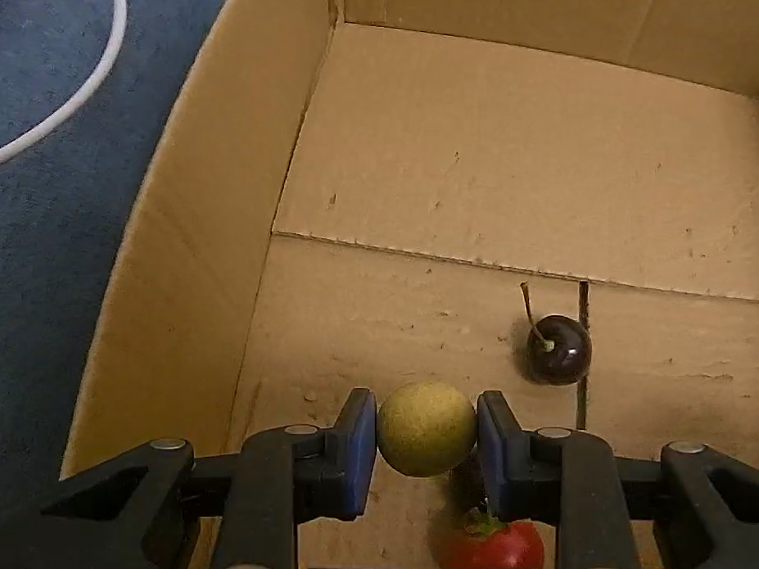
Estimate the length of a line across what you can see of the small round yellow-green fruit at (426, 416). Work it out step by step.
Physical size ≈ 2.2 cm
Opposite edges: (426, 381), (426, 477)
Size in the image = 477 - 381 = 96 px
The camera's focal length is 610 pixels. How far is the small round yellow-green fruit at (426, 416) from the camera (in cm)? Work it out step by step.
Distance = focal length * physical size / size in the image = 610 * 2.2 / 96 = 14.0 cm
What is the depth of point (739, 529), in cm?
6.6
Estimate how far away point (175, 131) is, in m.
0.152
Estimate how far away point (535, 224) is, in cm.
26.3
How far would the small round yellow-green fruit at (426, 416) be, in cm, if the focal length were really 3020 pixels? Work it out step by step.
Distance = focal length * physical size / size in the image = 3020 * 2.2 / 96 = 69.2 cm
